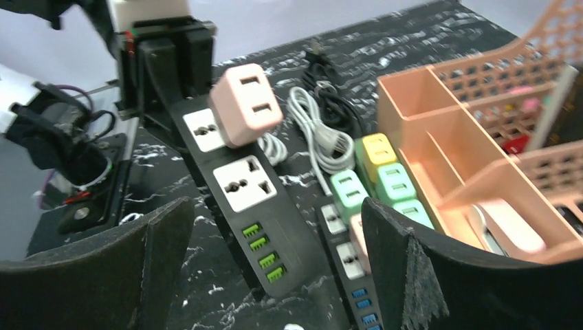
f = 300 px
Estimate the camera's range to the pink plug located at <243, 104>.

17.2 cm

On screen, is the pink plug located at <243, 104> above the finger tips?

yes

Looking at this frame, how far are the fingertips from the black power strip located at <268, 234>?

4.7 cm

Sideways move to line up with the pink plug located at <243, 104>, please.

1.9 cm to the left

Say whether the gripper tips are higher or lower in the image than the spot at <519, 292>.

higher

